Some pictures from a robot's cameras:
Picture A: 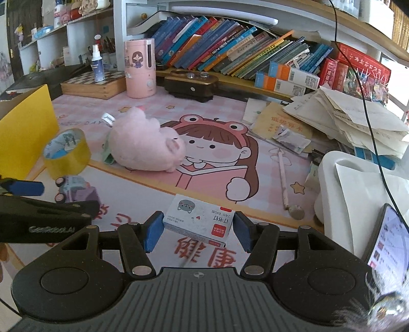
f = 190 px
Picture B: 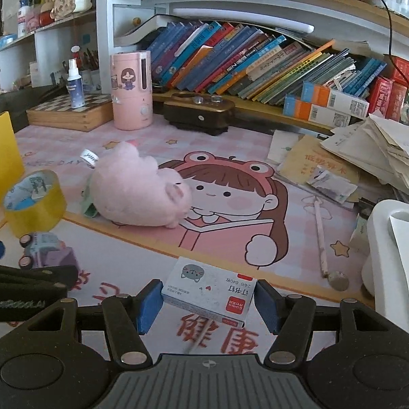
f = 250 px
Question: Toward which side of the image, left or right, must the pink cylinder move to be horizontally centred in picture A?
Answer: right

